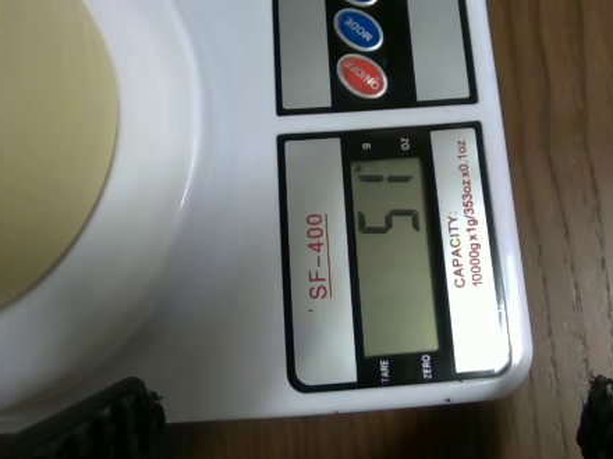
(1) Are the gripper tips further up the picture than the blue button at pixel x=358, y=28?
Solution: No
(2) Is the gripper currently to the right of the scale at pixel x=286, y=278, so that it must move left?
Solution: Yes
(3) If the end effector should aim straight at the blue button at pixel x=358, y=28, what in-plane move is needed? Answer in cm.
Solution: 0.4 to the left and 7.3 up
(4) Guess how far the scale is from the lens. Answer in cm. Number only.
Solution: 11.6
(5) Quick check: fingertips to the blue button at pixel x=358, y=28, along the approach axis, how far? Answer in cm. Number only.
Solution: 7.4
